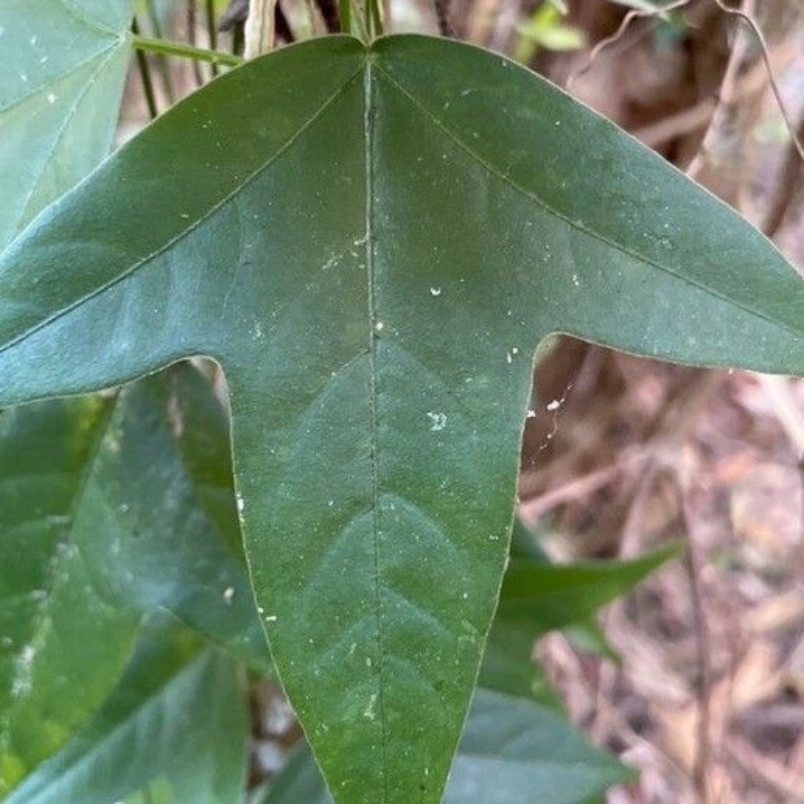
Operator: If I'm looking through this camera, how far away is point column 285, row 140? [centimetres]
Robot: Looks like 18.0 centimetres.
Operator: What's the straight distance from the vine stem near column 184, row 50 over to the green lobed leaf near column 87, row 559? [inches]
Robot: roughly 3.0 inches
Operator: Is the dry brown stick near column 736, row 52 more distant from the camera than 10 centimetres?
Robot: Yes.
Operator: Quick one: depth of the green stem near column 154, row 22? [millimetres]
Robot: That's 246 millimetres.
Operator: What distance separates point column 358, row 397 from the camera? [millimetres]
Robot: Close to 175 millimetres.
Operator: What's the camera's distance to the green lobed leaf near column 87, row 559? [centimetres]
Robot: Looks like 21.5 centimetres.
